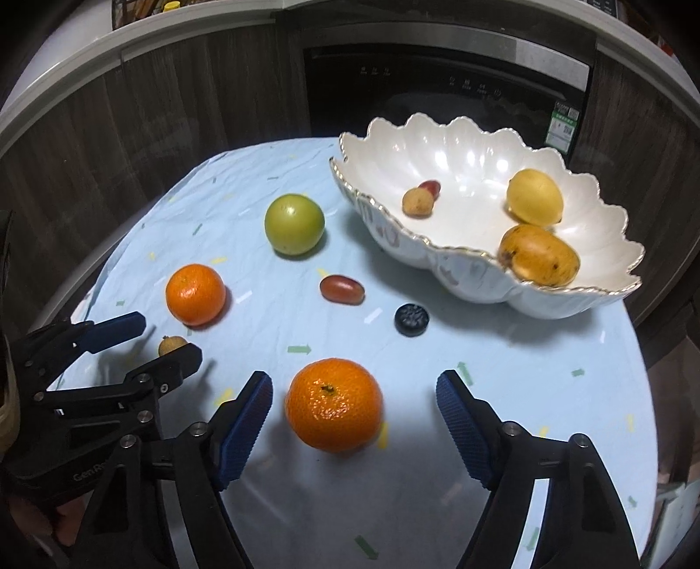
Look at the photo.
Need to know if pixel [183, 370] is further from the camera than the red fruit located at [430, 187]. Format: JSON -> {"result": false}
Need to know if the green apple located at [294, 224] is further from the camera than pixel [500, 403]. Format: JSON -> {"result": true}
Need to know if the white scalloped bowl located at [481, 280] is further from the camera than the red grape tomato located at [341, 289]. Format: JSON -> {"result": false}
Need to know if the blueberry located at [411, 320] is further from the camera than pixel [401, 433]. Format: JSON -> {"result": true}
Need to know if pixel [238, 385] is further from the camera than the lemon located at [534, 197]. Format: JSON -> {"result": false}
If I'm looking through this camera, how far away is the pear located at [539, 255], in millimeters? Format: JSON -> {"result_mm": 158}
